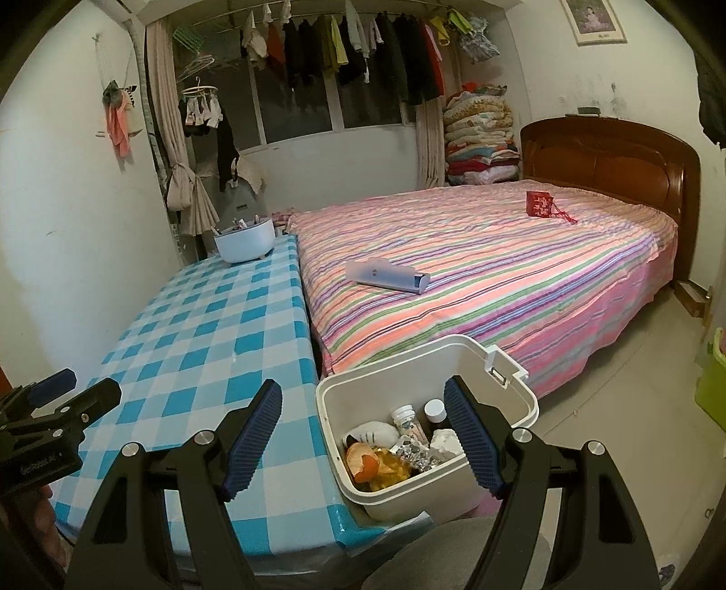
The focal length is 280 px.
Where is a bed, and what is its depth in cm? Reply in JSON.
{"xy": [499, 254], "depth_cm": 61.6}
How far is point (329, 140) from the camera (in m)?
2.500
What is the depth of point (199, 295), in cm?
72.2
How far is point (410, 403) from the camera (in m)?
0.400
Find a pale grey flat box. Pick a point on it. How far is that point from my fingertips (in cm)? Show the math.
Where the fingertips would meet: at (363, 386), depth ≈ 12.9 cm
Pale grey flat box: at (390, 277), depth ≈ 51.3 cm
Forward = object depth - fingertip depth = 51.3 - 12.9 = 38.4 cm
Right of the fingertips ≈ 5.3 cm
Down from the fingertips ≈ -9.5 cm
Total distance = sqrt(forward^2 + right^2 + down^2) = sqrt(38.4^2 + 5.3^2 + (-9.5)^2) = 39.9 cm
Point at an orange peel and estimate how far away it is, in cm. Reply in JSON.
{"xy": [363, 463], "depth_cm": 30.9}
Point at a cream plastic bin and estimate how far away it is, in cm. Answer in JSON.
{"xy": [409, 490], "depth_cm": 21.0}
